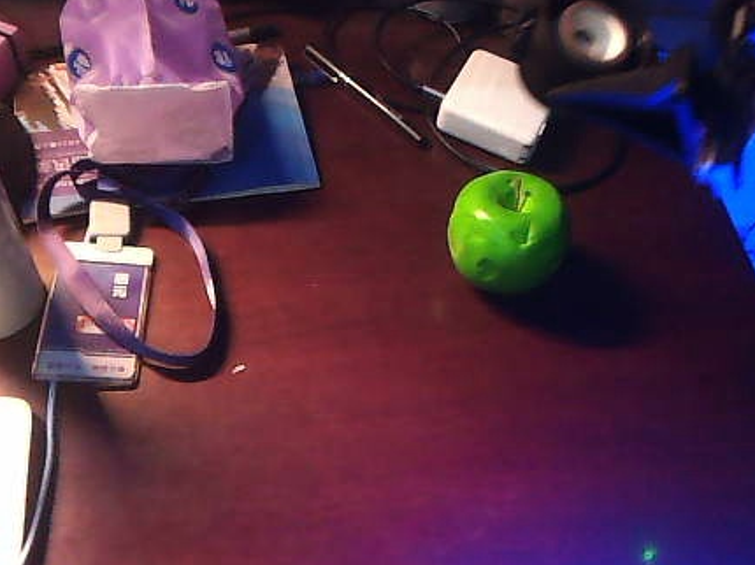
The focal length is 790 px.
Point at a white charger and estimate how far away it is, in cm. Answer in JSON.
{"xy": [488, 109], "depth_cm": 61.8}
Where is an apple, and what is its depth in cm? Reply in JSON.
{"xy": [508, 225], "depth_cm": 50.0}
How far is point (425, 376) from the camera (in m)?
0.517
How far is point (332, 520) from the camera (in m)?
0.459
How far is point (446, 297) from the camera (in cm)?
55.3
